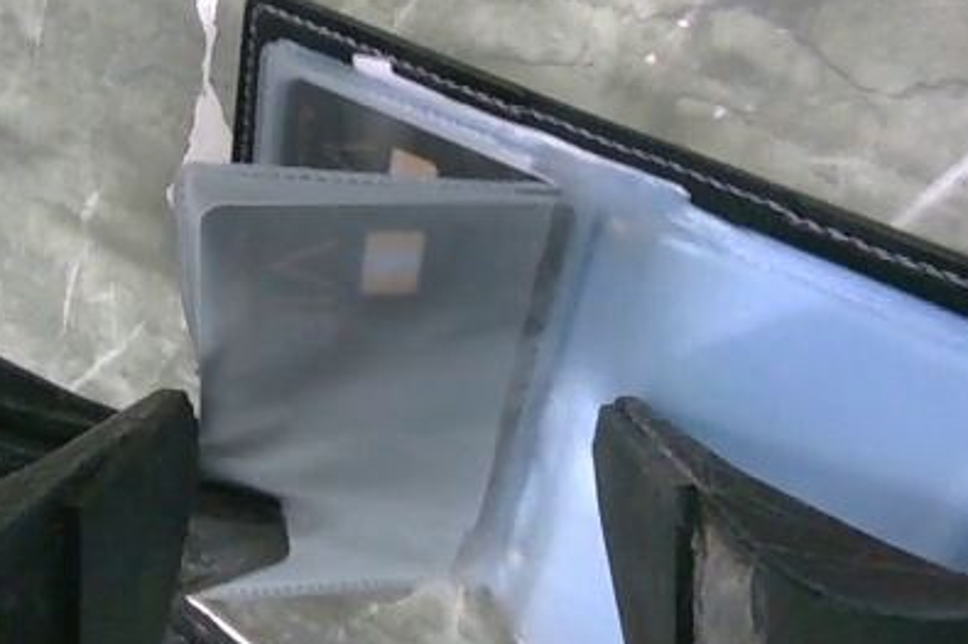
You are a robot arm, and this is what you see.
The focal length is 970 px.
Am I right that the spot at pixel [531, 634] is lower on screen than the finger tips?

yes

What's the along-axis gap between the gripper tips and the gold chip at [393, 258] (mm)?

12 millimetres

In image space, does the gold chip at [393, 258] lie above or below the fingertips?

above

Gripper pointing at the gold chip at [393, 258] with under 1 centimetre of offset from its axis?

no

